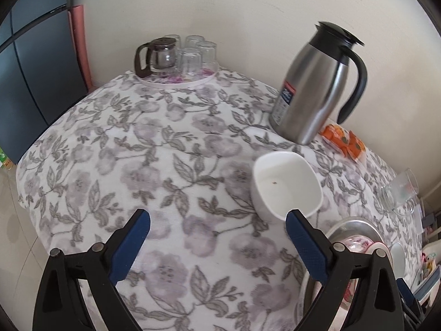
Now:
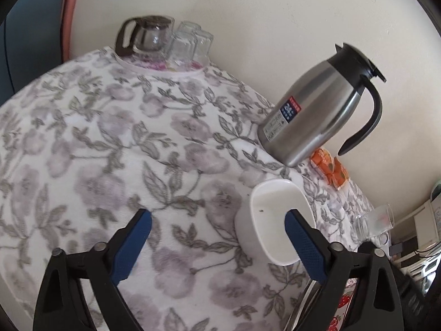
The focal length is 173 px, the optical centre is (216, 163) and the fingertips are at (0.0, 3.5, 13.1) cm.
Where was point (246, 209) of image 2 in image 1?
[253, 181]
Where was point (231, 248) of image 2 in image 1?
[248, 214]
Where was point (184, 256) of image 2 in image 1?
[208, 221]
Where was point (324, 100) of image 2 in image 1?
[316, 78]
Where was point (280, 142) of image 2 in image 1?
[288, 124]
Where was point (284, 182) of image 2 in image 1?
[285, 154]
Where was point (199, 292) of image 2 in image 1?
[220, 252]
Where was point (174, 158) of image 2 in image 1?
[196, 148]
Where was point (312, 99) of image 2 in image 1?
[304, 79]
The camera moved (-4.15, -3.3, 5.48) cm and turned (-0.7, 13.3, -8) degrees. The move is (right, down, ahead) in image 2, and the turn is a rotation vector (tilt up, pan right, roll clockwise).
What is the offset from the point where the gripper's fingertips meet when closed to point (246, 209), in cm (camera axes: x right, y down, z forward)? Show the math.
Match in image 1: (253, 181)
Lens distortion: small
With the camera's turn undone = (253, 181) rotated by (0.7, -13.3, 8) degrees = (210, 181)
Shift in x = 210 - 246 = -36 px
Pixels from centre = 210 - 216 = -6 px
Depth = (focal length * move right - pixels from centre * move ahead) / shift = (173 * (-4.15) - (-6) * 5.48) / (-36) = (-717.95 - (-32.88)) / (-36) = -685.07 / (-36) = 19.0 cm
Right of the camera ~ 3.4 cm
Down from the camera ~ 5.2 cm
Offset = (right, down, depth) - fingertips = (3.4, 5.2, 19.0) - (0.0, 3.5, 13.1) = (3.4, 1.7, 5.9) cm
If I closed now, would that point be between the fingertips? no
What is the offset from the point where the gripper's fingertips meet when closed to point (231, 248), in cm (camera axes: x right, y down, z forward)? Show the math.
Match in image 1: (248, 214)
Lens distortion: too large to triangulate
Depth ~ 20.7 cm
Right of the camera ~ 2.0 cm
Down from the camera ~ 11.2 cm
Offset = (right, down, depth) - fingertips = (2.0, 11.2, 20.7) - (0.0, 3.5, 13.1) = (2.0, 7.7, 7.6) cm
If I closed now, would that point be between the fingertips? no
